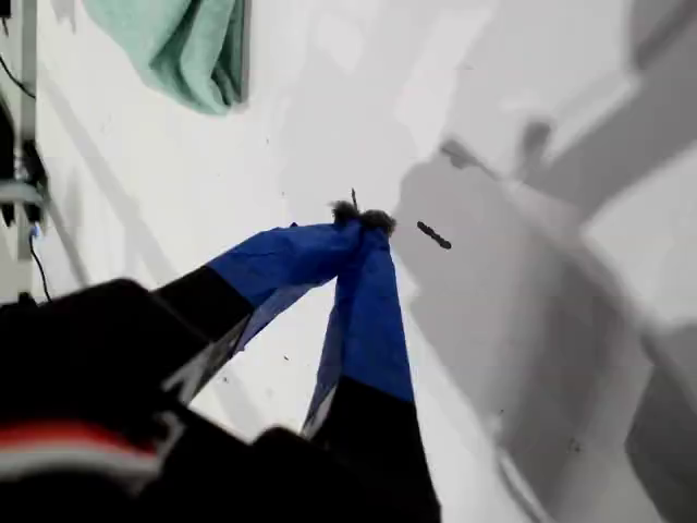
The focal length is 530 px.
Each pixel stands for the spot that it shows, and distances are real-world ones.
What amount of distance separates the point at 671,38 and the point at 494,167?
0.164 ft

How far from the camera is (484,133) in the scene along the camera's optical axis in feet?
0.50

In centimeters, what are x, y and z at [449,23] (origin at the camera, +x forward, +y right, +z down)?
(15.3, 3.0, -6.8)

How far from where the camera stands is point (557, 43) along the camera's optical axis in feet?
0.44

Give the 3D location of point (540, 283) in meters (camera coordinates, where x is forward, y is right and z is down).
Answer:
(0.148, 0.054, 0.006)

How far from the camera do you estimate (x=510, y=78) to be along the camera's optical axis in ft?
0.47

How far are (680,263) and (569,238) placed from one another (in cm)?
2.5

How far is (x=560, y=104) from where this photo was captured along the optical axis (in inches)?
5.34

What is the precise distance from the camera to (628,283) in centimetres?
13.2

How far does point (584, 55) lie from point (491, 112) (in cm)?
2.7

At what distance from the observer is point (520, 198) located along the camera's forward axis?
14.7 centimetres

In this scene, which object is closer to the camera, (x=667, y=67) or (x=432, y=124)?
(x=667, y=67)

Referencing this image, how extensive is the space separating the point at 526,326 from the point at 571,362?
0.01 metres

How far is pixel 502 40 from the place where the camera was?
143 mm

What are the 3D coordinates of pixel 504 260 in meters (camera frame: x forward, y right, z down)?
(0.154, 0.046, 0.000)

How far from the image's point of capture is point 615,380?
0.14 m

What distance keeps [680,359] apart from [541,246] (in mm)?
42

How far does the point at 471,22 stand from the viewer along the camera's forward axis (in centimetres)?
14.8
